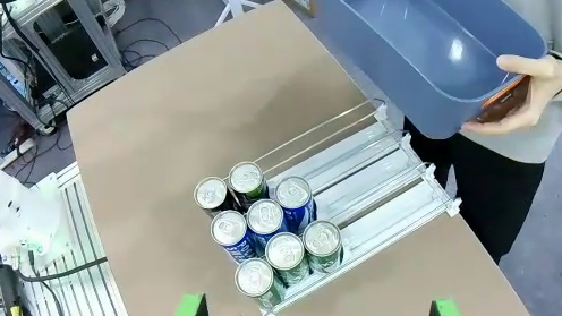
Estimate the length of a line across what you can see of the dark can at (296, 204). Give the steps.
Actual size ≈ 4.6 cm
Opposite edges: (283, 210), (313, 198)
Apparent size = √((313 − 283)² + (210 − 198)²) = 32 px
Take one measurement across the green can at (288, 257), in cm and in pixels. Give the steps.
Actual size ≈ 4.7 cm
Opposite edges: (272, 265), (304, 250)
Apparent size = √((304 − 272)² + (265 − 250)²) = 35 px
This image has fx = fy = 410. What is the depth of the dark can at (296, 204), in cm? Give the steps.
Depth = focal length × actual size ÷ apparent size = 410 × 4.6 ÷ 32 = 58.9 cm
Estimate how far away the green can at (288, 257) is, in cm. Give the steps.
Depth = focal length × actual size ÷ apparent size = 410 × 4.7 ÷ 35 = 55.1 cm
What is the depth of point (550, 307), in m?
1.444
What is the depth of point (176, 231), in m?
0.714
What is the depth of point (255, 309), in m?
0.650
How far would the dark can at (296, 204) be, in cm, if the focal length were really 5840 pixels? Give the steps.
Depth = focal length × actual size ÷ apparent size = 5840 × 4.6 ÷ 32 = 839.5 cm
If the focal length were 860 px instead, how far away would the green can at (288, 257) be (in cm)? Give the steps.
Depth = focal length × actual size ÷ apparent size = 860 × 4.7 ÷ 35 = 115.5 cm
